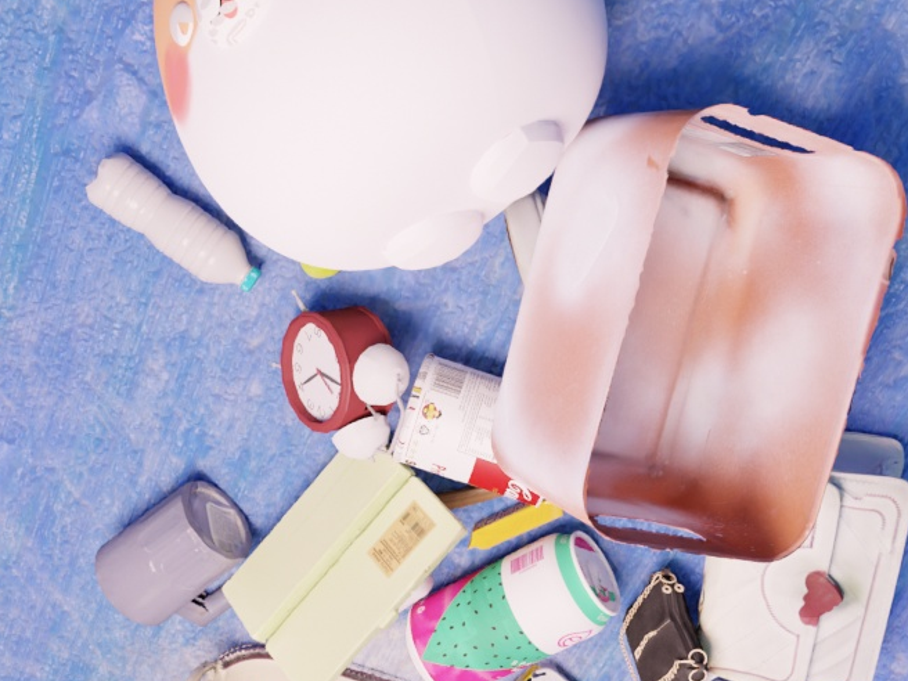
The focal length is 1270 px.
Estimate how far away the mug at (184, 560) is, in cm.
107.1
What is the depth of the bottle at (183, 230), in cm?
94.4
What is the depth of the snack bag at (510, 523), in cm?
103.2
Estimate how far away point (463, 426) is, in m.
0.92
